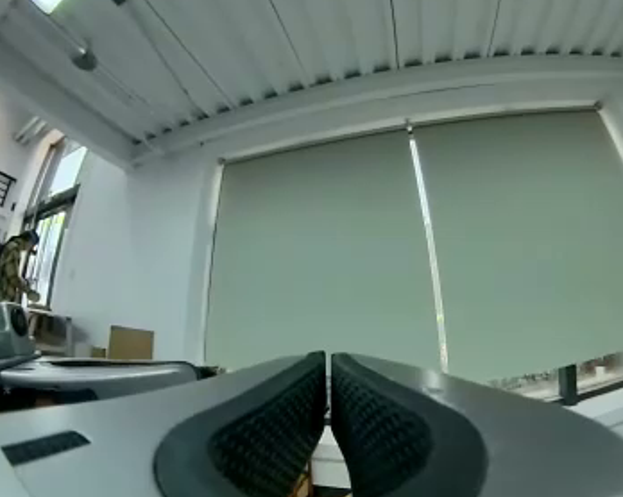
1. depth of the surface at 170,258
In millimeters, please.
Its depth is about 2367 millimeters.
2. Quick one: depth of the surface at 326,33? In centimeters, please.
Roughly 165.5 centimeters from the viewpoint.
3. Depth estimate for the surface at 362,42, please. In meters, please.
Close to 1.721 meters.
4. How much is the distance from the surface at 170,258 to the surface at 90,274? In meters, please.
Just about 1.399 meters.
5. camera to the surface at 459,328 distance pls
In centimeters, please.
Maybe 170.6 centimeters.
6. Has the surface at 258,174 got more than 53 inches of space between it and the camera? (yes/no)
Yes.
